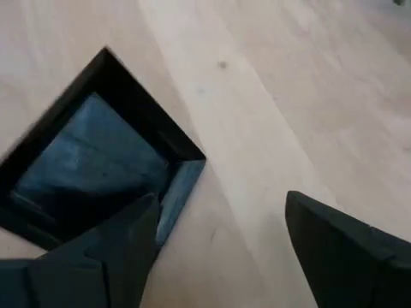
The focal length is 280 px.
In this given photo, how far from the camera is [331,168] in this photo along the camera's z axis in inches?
5.44

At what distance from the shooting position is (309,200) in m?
0.098

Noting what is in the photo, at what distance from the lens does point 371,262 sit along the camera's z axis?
0.207 ft

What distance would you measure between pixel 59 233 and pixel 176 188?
0.051 m

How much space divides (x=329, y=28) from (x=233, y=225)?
153mm

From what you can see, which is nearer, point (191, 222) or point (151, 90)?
point (191, 222)

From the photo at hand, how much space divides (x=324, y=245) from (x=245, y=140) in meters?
0.071

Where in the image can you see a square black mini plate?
(89, 162)

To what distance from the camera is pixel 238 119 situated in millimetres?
148

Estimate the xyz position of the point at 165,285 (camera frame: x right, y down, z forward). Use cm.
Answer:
(-1.6, 5.1, 10.7)

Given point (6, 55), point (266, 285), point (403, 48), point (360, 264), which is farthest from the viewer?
point (403, 48)

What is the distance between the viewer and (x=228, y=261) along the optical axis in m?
0.113

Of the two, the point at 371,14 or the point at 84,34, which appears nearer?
the point at 84,34

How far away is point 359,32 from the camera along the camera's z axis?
0.191 m

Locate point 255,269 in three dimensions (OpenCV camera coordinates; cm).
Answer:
(2.0, 4.7, 11.2)

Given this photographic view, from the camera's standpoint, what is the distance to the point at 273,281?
4.36 inches

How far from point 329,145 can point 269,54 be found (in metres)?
0.069

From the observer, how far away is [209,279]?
10.9 cm
